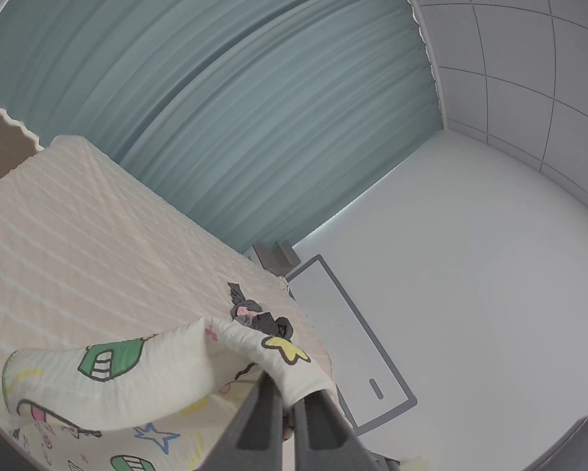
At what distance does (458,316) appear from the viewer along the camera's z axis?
1.170 m

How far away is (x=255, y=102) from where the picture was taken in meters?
1.350

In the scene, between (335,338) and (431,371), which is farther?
(335,338)

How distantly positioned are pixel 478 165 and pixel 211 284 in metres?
2.488

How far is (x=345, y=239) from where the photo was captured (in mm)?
2050

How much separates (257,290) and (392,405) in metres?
1.195

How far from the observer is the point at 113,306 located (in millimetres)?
506

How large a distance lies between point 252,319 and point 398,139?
7.039ft

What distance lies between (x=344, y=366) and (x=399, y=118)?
2.243m

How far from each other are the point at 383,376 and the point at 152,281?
146.3 centimetres

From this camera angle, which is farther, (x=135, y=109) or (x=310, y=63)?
(x=310, y=63)

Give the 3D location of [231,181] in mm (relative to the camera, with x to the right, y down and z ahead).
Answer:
(-476, -423, 1609)

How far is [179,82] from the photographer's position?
1.075 meters

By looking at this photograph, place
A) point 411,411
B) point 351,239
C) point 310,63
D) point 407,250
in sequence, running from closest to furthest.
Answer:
1. point 411,411
2. point 310,63
3. point 407,250
4. point 351,239

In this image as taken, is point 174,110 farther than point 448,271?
No

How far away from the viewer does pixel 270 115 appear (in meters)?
1.442

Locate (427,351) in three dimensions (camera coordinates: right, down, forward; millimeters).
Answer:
(883, 743, 1161)

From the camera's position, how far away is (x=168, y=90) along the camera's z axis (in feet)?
3.524

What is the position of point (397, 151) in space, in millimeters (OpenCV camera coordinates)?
(1081, -894, 2088)

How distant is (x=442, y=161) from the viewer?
1.919m

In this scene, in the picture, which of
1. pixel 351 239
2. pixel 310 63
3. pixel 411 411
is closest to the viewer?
pixel 411 411

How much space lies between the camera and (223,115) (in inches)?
51.81

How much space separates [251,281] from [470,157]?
2.385m
